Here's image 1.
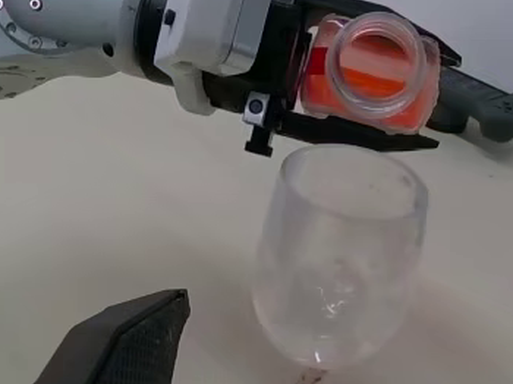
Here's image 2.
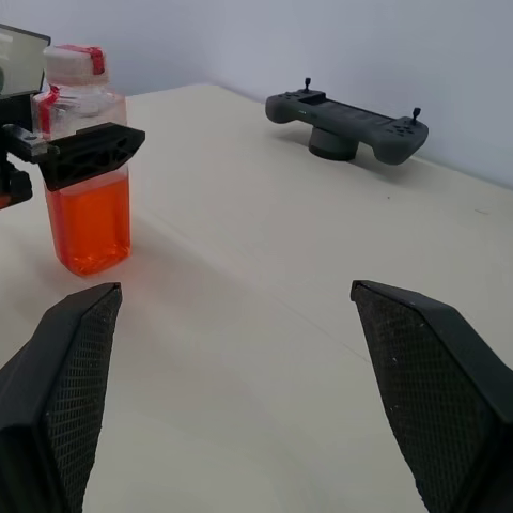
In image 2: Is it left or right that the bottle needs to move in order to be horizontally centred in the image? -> right
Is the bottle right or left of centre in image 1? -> right
